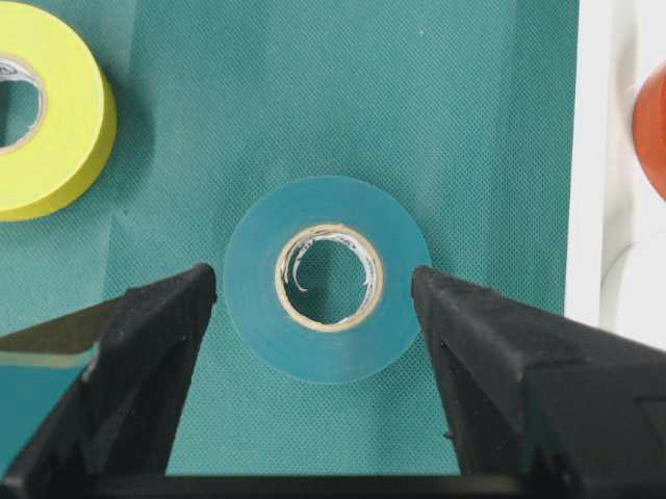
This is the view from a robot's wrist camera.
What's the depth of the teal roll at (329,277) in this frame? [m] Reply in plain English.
Measured from the camera, the teal roll at (329,277) is 0.245 m away.
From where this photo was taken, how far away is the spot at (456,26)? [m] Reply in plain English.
From where the picture was taken, the spot at (456,26) is about 0.263 m away.
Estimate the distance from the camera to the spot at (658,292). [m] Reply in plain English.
The estimated depth of the spot at (658,292) from the camera is 0.234 m.
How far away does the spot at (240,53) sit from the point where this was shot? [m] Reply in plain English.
In camera coordinates, the spot at (240,53) has a depth of 0.255 m.
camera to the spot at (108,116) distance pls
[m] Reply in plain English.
Along the camera's viewing axis, the spot at (108,116) is 0.236 m out.
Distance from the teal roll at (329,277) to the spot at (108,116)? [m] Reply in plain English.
The distance of the spot at (108,116) from the teal roll at (329,277) is about 0.096 m.
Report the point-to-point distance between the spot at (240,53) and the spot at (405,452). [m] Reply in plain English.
Measured point to point, the spot at (240,53) and the spot at (405,452) are 0.159 m apart.
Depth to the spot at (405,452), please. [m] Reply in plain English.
The spot at (405,452) appears at a camera distance of 0.239 m.
